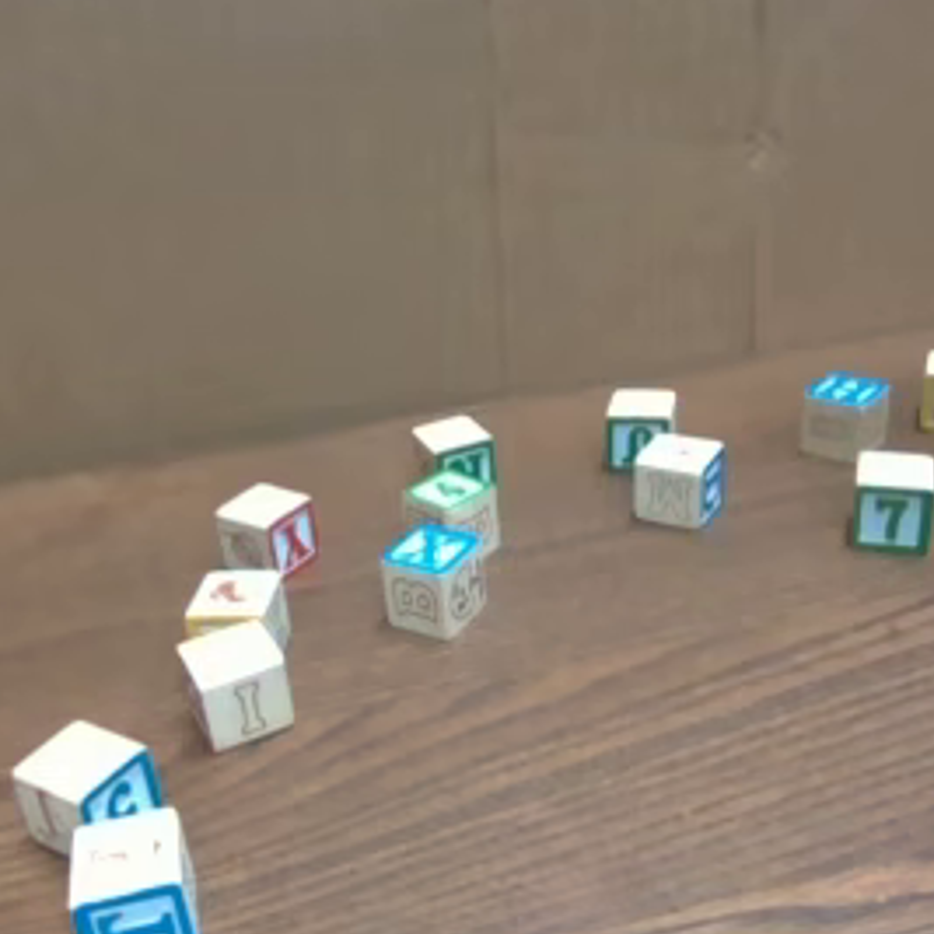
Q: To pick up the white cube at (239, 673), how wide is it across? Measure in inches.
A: 1.2
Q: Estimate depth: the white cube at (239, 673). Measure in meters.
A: 0.384
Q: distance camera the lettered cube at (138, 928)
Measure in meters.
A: 0.305
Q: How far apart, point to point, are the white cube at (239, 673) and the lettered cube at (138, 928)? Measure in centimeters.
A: 10.0
